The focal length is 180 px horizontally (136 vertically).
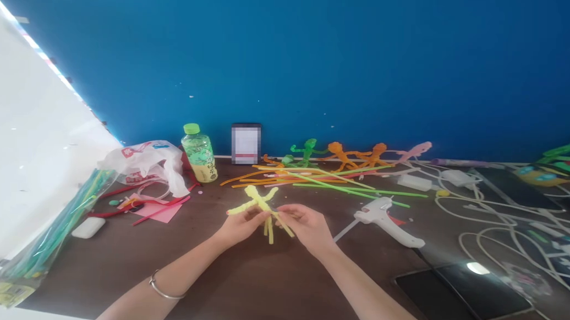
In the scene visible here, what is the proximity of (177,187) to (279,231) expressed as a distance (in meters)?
0.252

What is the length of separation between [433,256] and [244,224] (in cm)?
33.1

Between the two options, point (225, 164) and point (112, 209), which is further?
point (225, 164)

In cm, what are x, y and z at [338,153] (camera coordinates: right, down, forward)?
(13.6, -2.1, 54.1)

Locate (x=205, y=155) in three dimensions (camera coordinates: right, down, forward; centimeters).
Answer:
(-17.4, -1.4, 36.2)

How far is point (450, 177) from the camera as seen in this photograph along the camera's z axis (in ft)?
1.917

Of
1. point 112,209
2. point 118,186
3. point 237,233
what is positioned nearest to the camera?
point 237,233

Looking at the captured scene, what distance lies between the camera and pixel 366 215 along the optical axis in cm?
41.4

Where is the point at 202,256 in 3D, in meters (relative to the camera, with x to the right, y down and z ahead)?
(-0.123, 0.199, 0.234)

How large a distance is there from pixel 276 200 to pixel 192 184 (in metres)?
0.230

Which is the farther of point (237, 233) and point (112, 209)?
point (112, 209)

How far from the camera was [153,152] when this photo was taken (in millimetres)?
337

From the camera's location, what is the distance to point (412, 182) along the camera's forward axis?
0.538 metres

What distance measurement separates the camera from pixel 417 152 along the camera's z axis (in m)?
0.558

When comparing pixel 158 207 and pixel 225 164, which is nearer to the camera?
pixel 158 207

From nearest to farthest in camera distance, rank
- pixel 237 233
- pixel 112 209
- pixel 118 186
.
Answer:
pixel 237 233
pixel 112 209
pixel 118 186

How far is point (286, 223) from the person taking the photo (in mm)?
312

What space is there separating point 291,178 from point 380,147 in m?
0.263

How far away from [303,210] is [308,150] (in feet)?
0.814

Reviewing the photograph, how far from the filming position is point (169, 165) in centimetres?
32.1

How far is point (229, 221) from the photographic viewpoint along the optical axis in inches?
11.48

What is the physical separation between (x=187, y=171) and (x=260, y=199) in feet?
0.872

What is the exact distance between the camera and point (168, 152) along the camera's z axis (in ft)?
1.089
